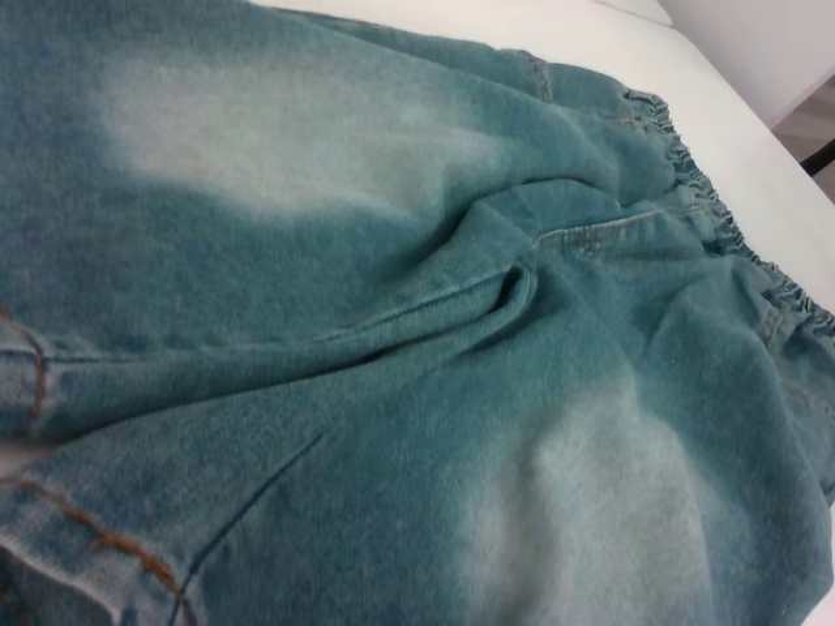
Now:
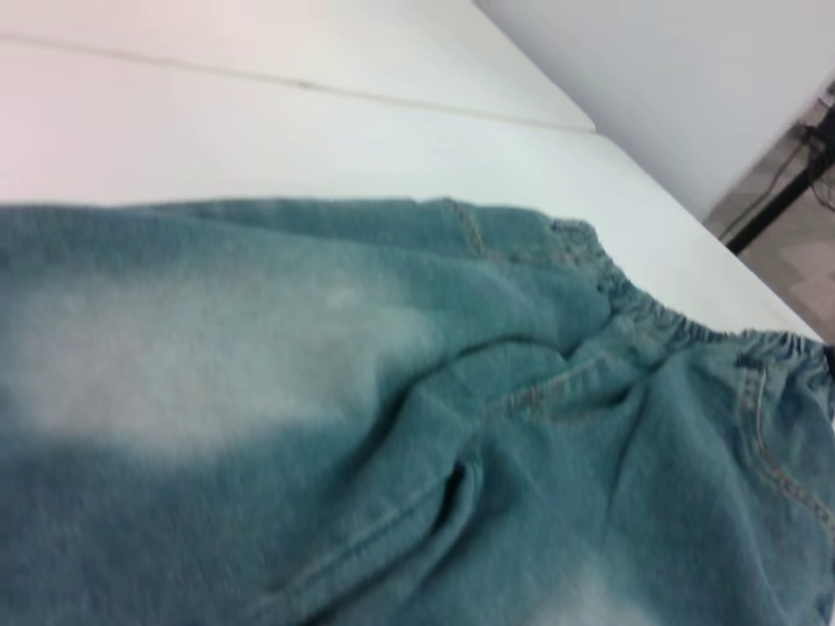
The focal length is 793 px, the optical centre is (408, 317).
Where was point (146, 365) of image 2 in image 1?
[233, 136]
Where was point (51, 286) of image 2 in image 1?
[149, 52]
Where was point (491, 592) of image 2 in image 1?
[536, 378]
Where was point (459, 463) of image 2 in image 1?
[517, 267]
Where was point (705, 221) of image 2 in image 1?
[774, 131]
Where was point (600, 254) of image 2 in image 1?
[669, 130]
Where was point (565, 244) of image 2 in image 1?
[636, 113]
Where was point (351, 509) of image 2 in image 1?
[415, 280]
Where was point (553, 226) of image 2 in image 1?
[626, 94]
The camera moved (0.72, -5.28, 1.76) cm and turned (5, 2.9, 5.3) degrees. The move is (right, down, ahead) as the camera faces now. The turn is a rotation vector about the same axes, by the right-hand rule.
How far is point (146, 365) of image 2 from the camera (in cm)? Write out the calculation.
Same point in image 1: (233, 136)
Lens distortion: small
Corrected for the turn = (233, 136) rotated by (-5, -2.9, -5.3) degrees = (181, 224)
Shift in y = 224 - 365 = -141 px
Pixels from centre = 224 - 317 = -93 px
Depth = (focal length × move down - pixels from centre × move ahead) / shift = (793 × (-5.28) - (-93) × 1.76) / (-141) = (-4187.04 - (-163.68)) / (-141) = -4023.36 / (-141) = 28.5 cm
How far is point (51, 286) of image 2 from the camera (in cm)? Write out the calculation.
Same point in image 1: (149, 52)
Lens distortion: small
Corrected for the turn = (149, 52) rotated by (-5, -2.9, -5.3) degrees = (90, 149)
Shift in y = 149 - 286 = -137 px
Pixels from centre = 149 - 317 = -168 px
Depth = (focal length × move down - pixels from centre × move ahead) / shift = (793 × (-5.28) - (-168) × 1.76) / (-137) = (-4187.04 - (-295.68)) / (-137) = -3891.36 / (-137) = 28.4 cm
